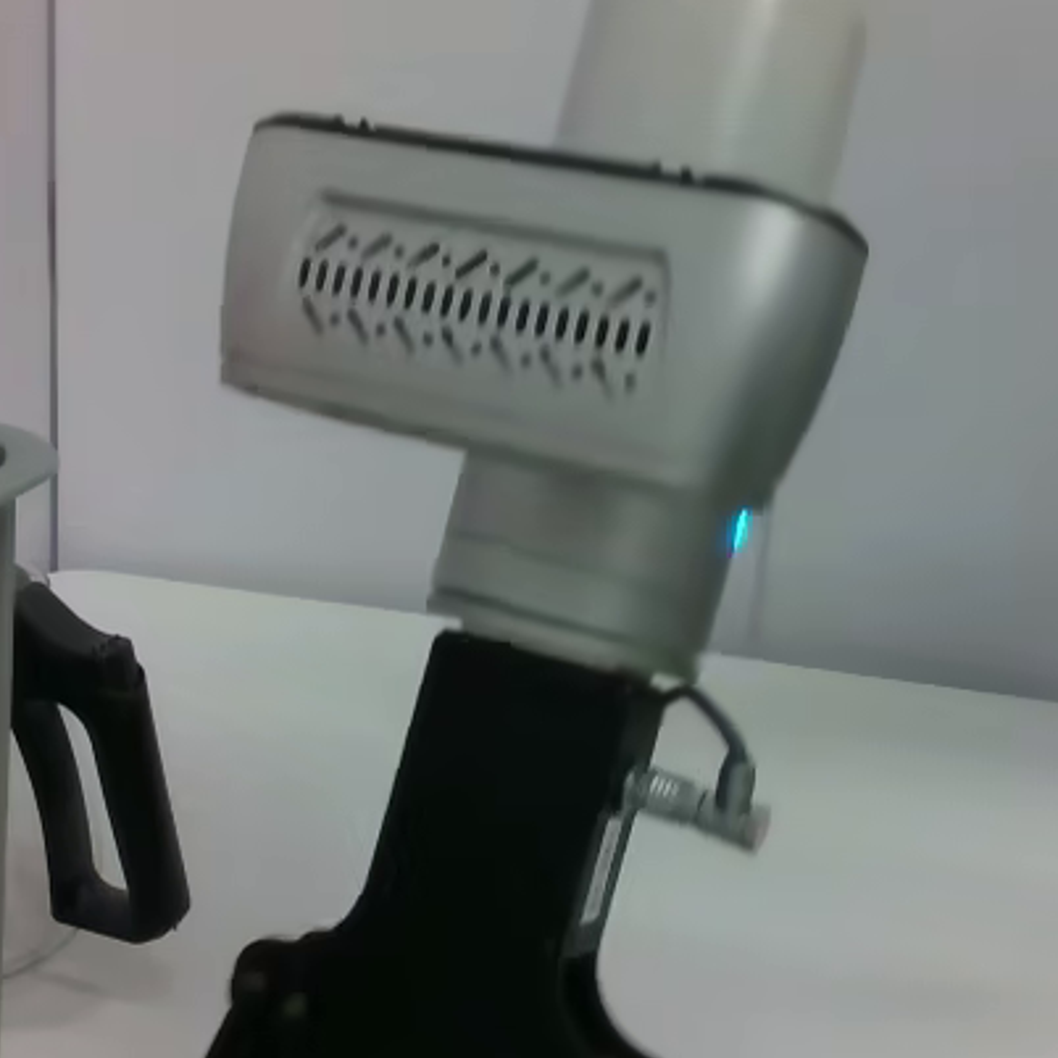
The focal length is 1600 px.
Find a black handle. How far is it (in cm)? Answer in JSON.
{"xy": [75, 667], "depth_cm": 45.0}
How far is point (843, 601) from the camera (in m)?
0.842
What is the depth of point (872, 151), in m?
0.770
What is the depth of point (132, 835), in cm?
46.6
